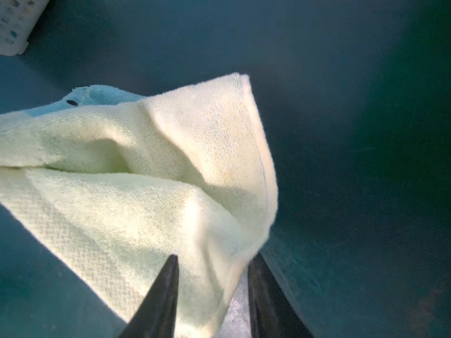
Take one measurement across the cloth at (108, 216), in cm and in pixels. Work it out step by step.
Actual span ≈ 17.6 cm
Edge pixels: (97, 85), (117, 314)
Apparent span = sqrt((117 - 97)^2 + (314 - 85)^2) = 230 px
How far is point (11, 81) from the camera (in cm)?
26.0
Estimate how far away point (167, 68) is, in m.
0.193
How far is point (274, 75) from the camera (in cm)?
16.3
